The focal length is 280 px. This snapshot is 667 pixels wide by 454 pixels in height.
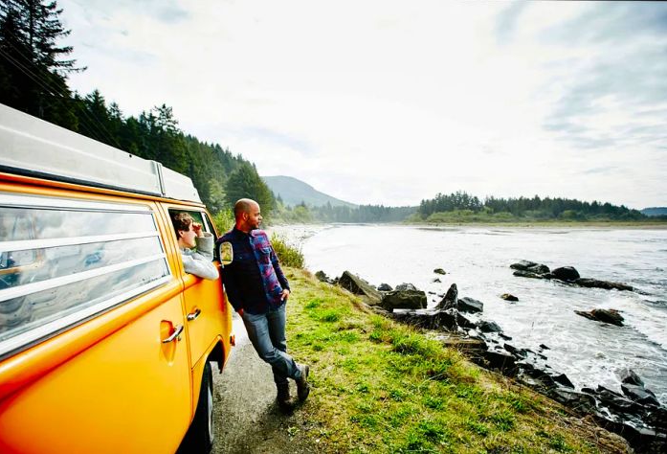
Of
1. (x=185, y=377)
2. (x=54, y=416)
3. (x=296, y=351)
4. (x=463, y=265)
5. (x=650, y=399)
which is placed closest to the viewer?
(x=54, y=416)

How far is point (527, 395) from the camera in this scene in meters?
4.31

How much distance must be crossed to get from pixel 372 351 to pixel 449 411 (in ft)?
5.50

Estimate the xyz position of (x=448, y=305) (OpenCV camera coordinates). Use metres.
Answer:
(5.02, 3.42, 12.08)

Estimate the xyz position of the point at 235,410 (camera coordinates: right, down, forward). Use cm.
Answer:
(-128, 240, 361)

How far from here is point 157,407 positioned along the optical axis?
178cm

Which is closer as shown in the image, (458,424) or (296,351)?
(458,424)

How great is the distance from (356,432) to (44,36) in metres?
33.1

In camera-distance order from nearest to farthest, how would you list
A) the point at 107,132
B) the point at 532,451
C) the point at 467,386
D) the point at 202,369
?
1. the point at 202,369
2. the point at 532,451
3. the point at 467,386
4. the point at 107,132

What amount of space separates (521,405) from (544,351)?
661 cm

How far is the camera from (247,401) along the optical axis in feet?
12.4

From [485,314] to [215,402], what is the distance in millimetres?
11716

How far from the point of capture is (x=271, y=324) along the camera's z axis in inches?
138

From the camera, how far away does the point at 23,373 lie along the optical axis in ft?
3.35

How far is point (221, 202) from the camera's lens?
6171cm

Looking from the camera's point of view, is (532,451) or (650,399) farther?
(650,399)

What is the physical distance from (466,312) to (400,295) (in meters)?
3.73

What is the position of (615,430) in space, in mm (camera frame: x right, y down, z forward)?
(4900, 3534, 4796)

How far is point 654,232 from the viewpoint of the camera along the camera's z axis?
6753 cm

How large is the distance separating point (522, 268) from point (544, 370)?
56.1 feet

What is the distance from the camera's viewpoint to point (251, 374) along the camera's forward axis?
14.4 ft

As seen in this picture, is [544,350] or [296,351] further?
[544,350]

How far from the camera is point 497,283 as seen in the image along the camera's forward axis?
58.0 ft
